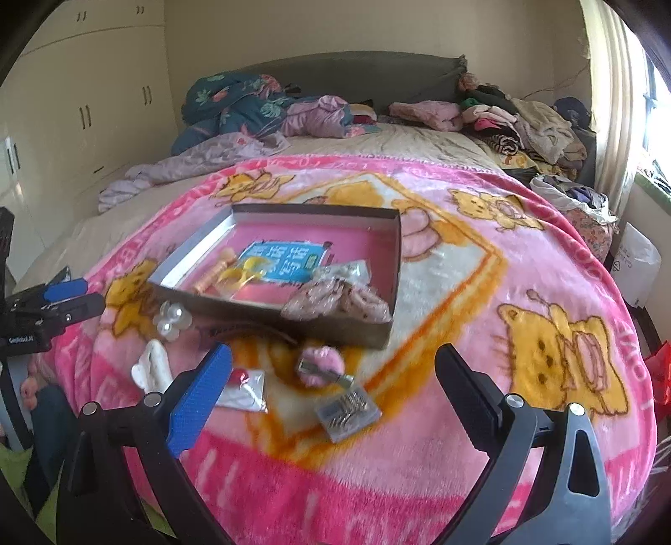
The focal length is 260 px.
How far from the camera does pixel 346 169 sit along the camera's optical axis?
0.657 metres

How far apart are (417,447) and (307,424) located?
93 millimetres

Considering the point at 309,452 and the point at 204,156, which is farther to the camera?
the point at 204,156

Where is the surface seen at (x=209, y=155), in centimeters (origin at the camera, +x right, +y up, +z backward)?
(-53.2, 51.4, -92.4)

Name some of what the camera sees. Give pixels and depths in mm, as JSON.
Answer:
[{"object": "grey headboard", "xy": [348, 69], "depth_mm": 1532}, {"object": "red bead", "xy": [238, 376], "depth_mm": 204}, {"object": "spotted fabric bow", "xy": [336, 300], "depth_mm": 214}, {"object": "fluffy pink clip", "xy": [321, 363], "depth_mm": 202}]

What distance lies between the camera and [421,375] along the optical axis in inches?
8.23

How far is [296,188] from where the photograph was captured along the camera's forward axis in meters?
0.555

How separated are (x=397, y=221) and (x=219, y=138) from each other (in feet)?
3.274

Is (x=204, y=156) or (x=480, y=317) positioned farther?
(x=204, y=156)

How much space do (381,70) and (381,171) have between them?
1561 mm

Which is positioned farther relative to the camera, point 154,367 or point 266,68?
point 266,68

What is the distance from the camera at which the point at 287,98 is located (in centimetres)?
120.0

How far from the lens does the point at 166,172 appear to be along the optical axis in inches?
34.21

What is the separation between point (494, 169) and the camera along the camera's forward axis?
2.426ft

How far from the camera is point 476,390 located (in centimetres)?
7.2

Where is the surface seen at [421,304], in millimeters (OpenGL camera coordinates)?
(98, -32, -275)

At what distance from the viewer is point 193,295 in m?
0.248

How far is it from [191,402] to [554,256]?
0.505 m
